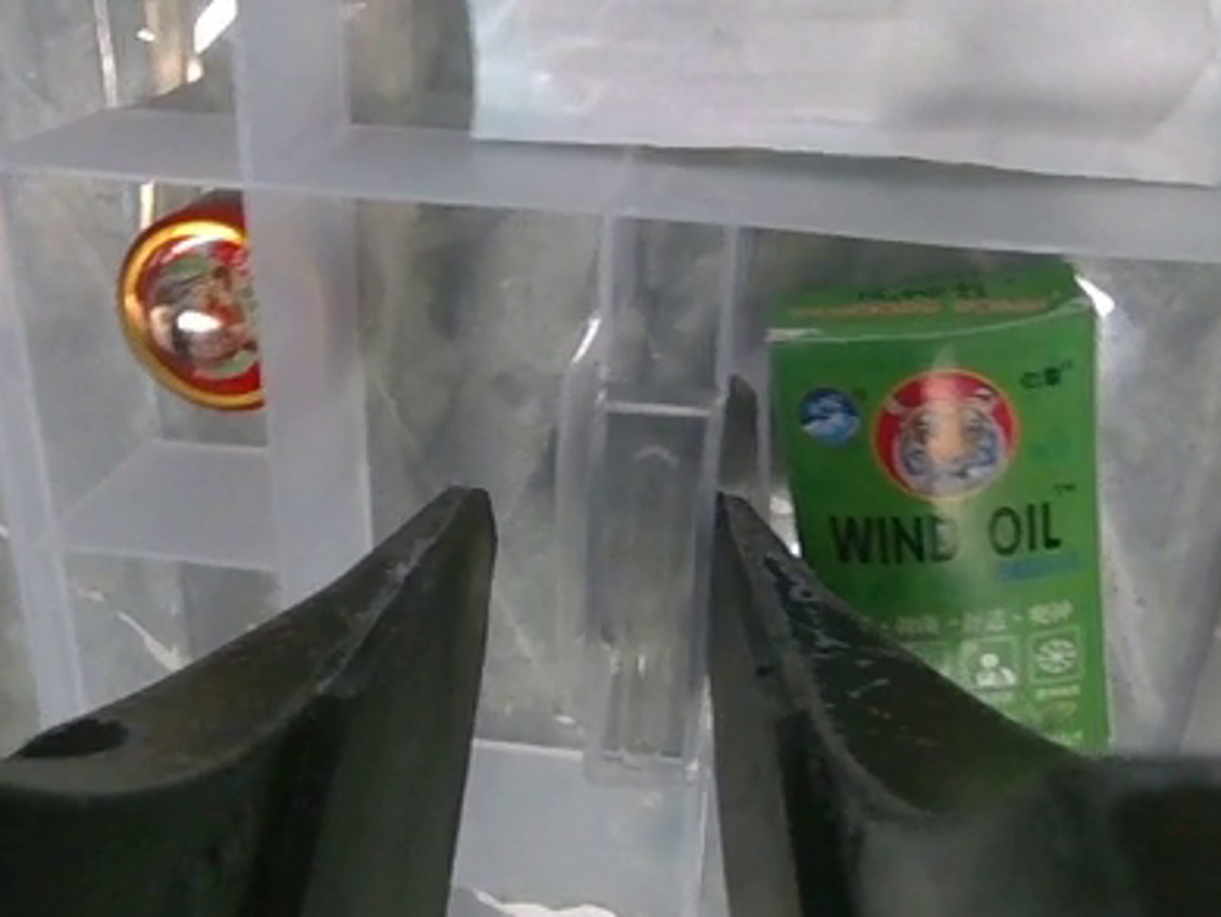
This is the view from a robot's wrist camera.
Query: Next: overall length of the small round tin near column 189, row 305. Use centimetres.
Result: My estimate is 2.5 centimetres.
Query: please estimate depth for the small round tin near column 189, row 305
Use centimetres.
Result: Around 15.1 centimetres.
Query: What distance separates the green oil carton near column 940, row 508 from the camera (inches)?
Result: Depth: 5.2 inches.
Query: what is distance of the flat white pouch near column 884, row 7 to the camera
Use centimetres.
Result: Roughly 13.1 centimetres from the viewpoint.
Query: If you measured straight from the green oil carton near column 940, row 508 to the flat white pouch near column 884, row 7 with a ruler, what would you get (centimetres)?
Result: Close to 5.4 centimetres.
